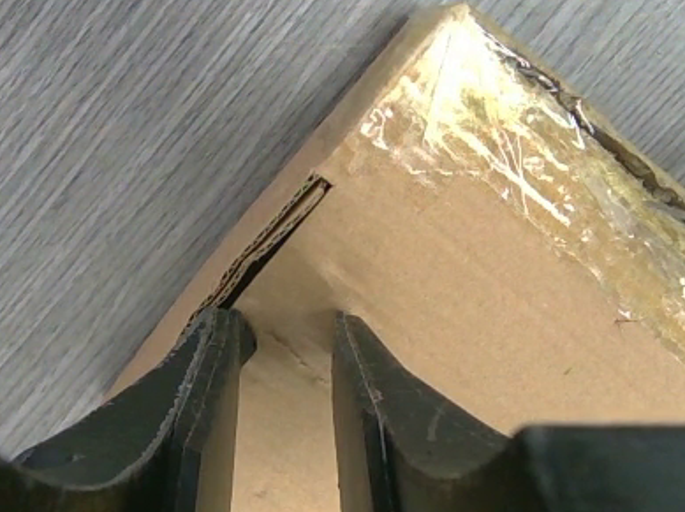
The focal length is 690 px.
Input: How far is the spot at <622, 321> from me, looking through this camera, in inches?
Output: 6.0 inches from the camera.
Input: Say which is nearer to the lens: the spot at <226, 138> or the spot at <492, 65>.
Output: The spot at <492, 65> is closer to the camera.
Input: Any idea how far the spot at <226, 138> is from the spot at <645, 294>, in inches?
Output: Somewhere around 4.0 inches.
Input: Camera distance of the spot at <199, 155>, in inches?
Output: Maybe 6.6 inches.
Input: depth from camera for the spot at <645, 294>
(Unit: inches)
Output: The spot at <645, 294> sits about 5.9 inches away.
